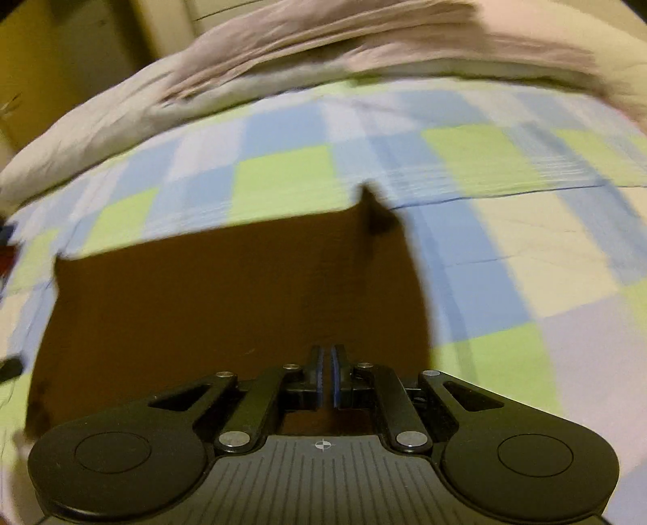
Taking the spot at (431, 362) as the reference, how far behind it is the spot at (240, 161) in depth? No need to be exact. Answer: Close to 22 cm.
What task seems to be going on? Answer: Handling or folding a brown cloth
Guess how far the bed at pixel (323, 37) is from the lens. No need to be exact. Answer: It's about 47 cm away.
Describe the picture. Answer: A black gripper is over a brown cloth lying on a bed with a blue, green and white checked cover, with rumpled pale bedding behind it.
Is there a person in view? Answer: No, nobody is visible in the photo.
